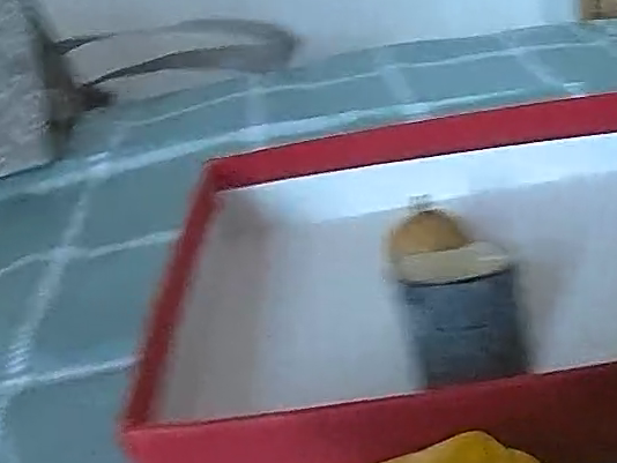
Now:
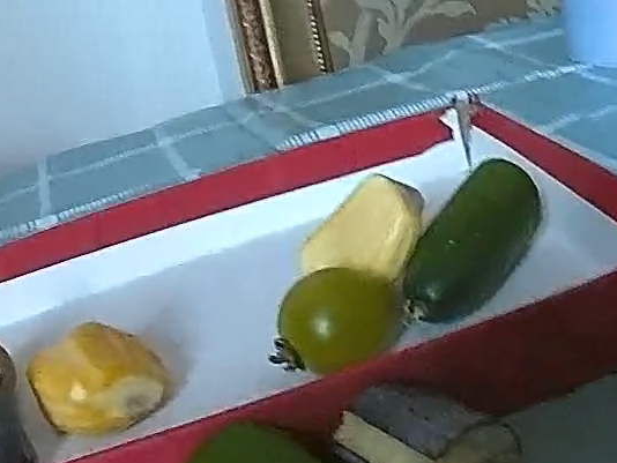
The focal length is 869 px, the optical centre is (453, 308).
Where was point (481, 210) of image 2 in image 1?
out of view
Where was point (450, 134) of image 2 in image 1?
out of view
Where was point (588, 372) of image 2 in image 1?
out of view
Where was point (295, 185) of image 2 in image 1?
out of view
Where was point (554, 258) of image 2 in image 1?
out of view
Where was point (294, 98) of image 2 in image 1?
out of view
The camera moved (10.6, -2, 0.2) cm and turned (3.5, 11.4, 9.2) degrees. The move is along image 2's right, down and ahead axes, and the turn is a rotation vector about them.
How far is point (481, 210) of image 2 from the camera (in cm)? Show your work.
Match in image 1: out of view, so can't triangulate
Depth ~ 30.2 cm
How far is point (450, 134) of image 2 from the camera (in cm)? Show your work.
Match in image 1: out of view, so can't triangulate
Depth ~ 40.5 cm
